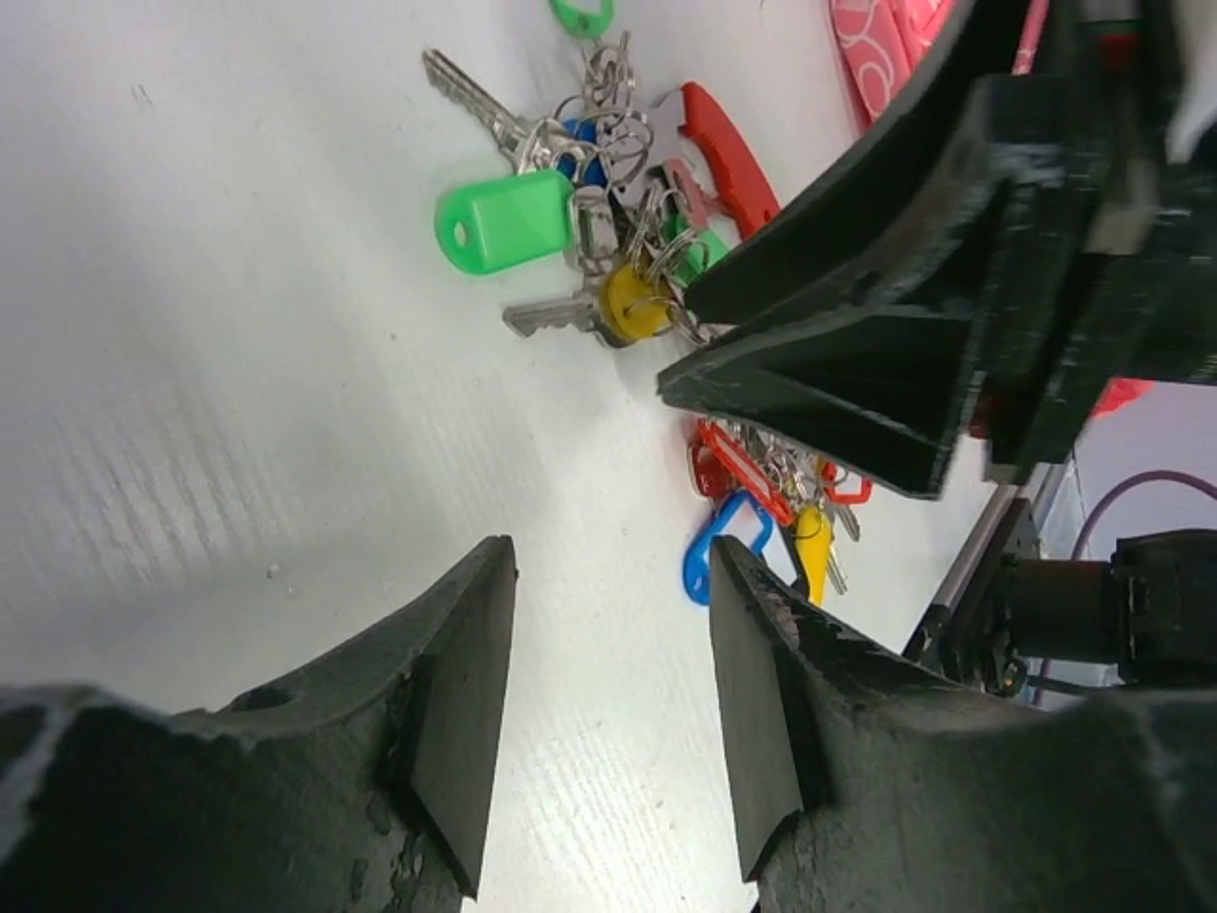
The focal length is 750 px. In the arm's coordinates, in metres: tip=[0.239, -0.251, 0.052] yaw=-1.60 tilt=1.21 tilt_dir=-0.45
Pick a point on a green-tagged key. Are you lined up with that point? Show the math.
Green-tagged key: pixel (501, 223)
Where the gripper would land if it went straight down: (472, 554)
Error right in the image ≈ 0.001 m
Error up in the image ≈ 0.082 m
Image right, in the arm's axes = (cos(yaw), sin(yaw)) = (cos(-1.60), sin(-1.60)) = (-0.029, -1.000)
Image up, in the arm's axes = (-sin(yaw), cos(yaw)) = (1.000, -0.029)
Move = error right × image right + error up × image up = 0.001 × (-0.029, -1.000) + 0.082 × (1.000, -0.029) = (0.082, -0.003) m
New position = tip + move = (0.239, -0.251) + (0.082, -0.003) = (0.321, -0.254) m
Length of the move = √(0.082² + (-0.003)²) = 0.082 m
Lined up (within 0.02 m)? 0.082 ≥ 0.02, so no
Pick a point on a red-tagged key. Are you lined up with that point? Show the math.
Red-tagged key: pixel (719, 442)
Where the gripper would land if it went straight down: (472, 554)
Error right in the image ≈ 0.094 m
Error up in the image ≈ 0.038 m
Image right, in the arm's axes = (cos(yaw), sin(yaw)) = (cos(-1.60), sin(-1.60)) = (-0.029, -1.000)
Image up, in the arm's axes = (-sin(yaw), cos(yaw)) = (1.000, -0.029)
Move = error right × image right + error up × image up = 0.094 × (-0.029, -1.000) + 0.038 × (1.000, -0.029) = (0.035, -0.095) m
New position = tip + move = (0.239, -0.251) + (0.035, -0.095) = (0.274, -0.346) m
Length of the move = √(0.035² + (-0.095)²) = 0.101 m
Lined up (within 0.02 m)? 0.101 ≥ 0.02, so no
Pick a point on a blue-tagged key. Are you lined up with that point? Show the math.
Blue-tagged key: pixel (580, 128)
Where the gripper would land if it went straight down: (472, 554)
Error right in the image ≈ 0.031 m
Error up in the image ≈ 0.125 m
Image right, in the arm's axes = (cos(yaw), sin(yaw)) = (cos(-1.60), sin(-1.60)) = (-0.029, -1.000)
Image up, in the arm's axes = (-sin(yaw), cos(yaw)) = (1.000, -0.029)
Move = error right × image right + error up × image up = 0.031 × (-0.029, -1.000) + 0.125 × (1.000, -0.029) = (0.124, -0.035) m
New position = tip + move = (0.239, -0.251) + (0.124, -0.035) = (0.363, -0.286) m
Length of the move = √(0.124² + (-0.035)²) = 0.129 m
Lined up (within 0.02 m)? 0.129 ≥ 0.02, so no
